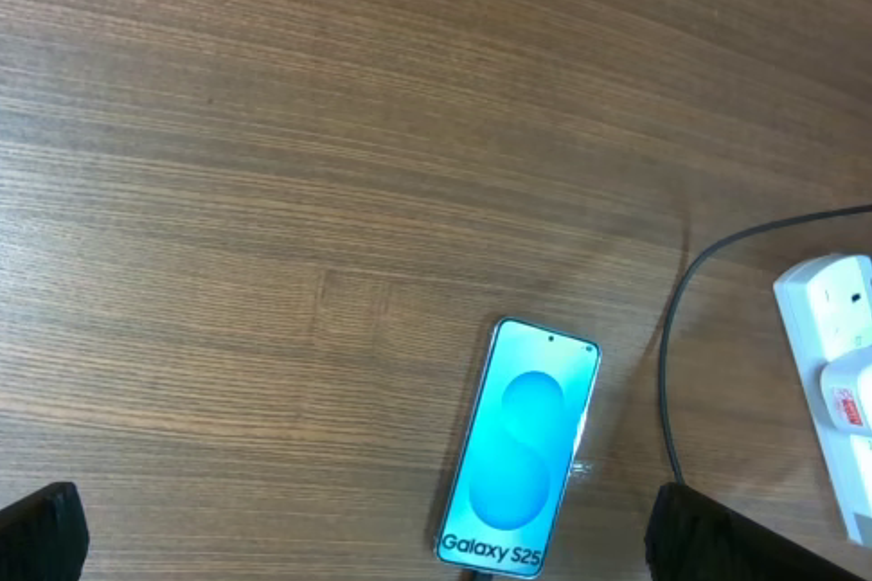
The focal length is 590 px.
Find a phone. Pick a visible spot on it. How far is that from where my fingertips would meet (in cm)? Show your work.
Where the fingertips would meet: pixel (367, 514), depth ≈ 9.5 cm
Phone: pixel (538, 380), depth ≈ 34.1 cm
Forward = object depth − fingertip depth = 34.1 − 9.5 = 24.6 cm
Right of the fingertips ≈ 9.7 cm
Down from the fingertips ≈ 0.9 cm
Straight-line distance = √(forward² + right² + down²) = √(24.6² + 9.7² + 0.9²) = 26.5 cm
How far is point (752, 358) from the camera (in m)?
0.389
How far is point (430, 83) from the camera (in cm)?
32.9
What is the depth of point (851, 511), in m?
0.402
